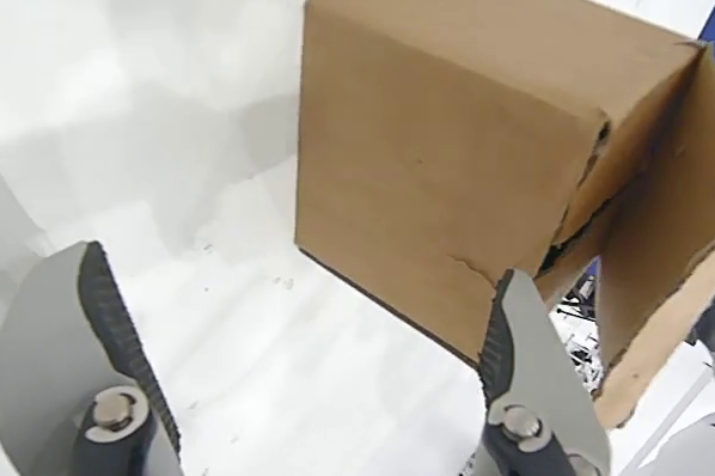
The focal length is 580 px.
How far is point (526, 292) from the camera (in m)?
0.12
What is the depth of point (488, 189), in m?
0.14
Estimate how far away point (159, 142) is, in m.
0.13
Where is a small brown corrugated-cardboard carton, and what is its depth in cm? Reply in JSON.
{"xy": [484, 119], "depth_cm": 12.8}
